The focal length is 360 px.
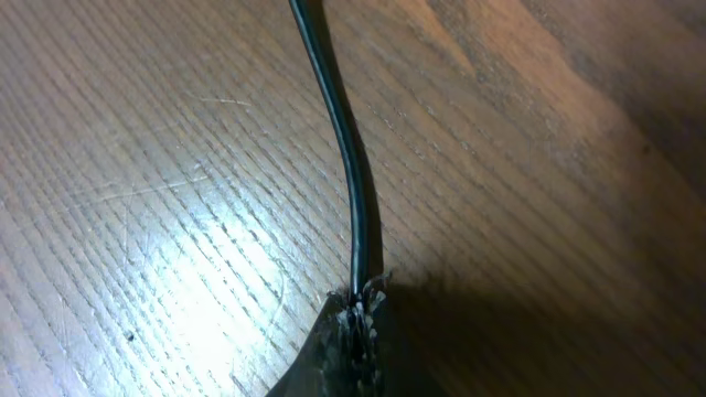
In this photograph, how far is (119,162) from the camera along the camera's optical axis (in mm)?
116

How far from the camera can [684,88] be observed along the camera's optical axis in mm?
90

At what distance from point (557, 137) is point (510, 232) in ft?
0.092

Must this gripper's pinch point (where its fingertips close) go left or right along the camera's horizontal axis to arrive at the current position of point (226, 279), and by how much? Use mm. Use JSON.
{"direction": "left", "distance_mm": 37}

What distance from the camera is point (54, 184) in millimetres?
119

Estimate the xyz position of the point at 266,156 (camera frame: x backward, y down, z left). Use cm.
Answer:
(-10.7, -1.2, 2.5)

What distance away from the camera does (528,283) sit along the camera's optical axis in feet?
0.307

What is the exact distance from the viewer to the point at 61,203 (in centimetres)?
11.8

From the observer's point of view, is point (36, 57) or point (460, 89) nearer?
point (460, 89)

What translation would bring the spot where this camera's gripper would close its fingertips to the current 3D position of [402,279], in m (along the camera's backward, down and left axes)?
(-0.004, -0.012, -0.015)

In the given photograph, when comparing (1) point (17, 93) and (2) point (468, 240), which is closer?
(2) point (468, 240)

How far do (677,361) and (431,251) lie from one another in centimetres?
6.4

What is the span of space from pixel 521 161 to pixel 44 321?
15.7cm

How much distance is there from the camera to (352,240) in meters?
0.101

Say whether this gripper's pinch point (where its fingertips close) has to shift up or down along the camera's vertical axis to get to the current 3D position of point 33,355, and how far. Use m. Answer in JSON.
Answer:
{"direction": "down", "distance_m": 0.018}

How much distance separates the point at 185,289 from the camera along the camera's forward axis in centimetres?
10.9

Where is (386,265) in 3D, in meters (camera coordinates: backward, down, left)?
(-0.100, 0.019, -0.010)

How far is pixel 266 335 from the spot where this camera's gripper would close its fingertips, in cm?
2.7

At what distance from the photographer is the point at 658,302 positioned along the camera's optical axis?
0.088m

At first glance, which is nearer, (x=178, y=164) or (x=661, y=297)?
(x=661, y=297)

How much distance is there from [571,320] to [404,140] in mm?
64

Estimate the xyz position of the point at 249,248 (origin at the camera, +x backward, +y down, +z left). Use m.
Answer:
(-0.107, 0.015, 0.030)

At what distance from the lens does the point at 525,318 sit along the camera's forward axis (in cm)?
9.3

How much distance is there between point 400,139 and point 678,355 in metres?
0.087

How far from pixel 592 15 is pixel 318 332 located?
10.7 centimetres
